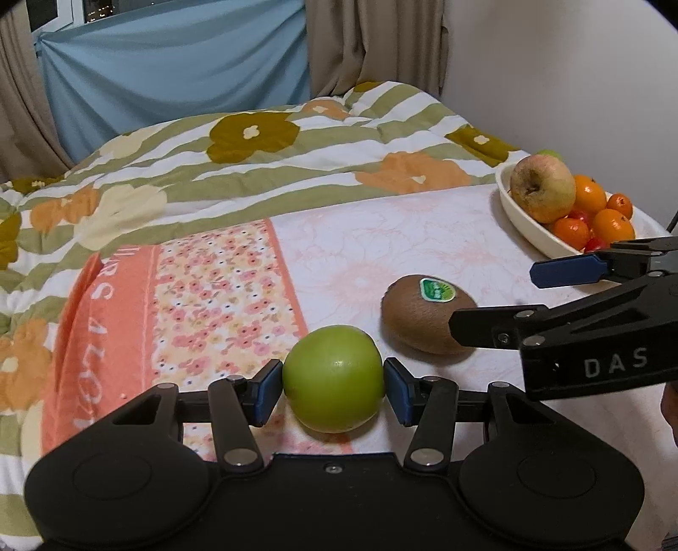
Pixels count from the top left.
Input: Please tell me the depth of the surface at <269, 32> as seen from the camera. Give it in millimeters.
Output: 982mm
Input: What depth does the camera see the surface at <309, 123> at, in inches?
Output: 30.0in
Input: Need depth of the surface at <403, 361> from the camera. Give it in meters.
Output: 0.188m
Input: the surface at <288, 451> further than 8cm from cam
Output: Yes
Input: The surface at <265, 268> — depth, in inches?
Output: 9.5in
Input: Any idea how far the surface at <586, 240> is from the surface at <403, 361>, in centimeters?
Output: 22.6cm
